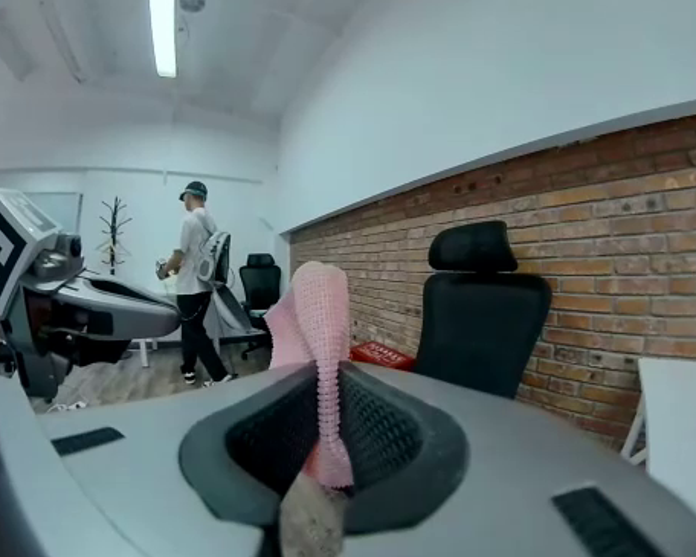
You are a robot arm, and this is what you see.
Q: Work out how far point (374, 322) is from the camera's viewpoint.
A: Depth: 1.540m.
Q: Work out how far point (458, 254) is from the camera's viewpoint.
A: Depth: 0.844m.
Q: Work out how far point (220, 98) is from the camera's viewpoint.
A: Depth: 2.300m.
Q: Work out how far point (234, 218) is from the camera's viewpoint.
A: Depth: 2.717m.
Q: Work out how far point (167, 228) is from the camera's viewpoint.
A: Depth: 2.270m.
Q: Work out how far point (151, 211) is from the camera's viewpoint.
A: Depth: 2.149m.
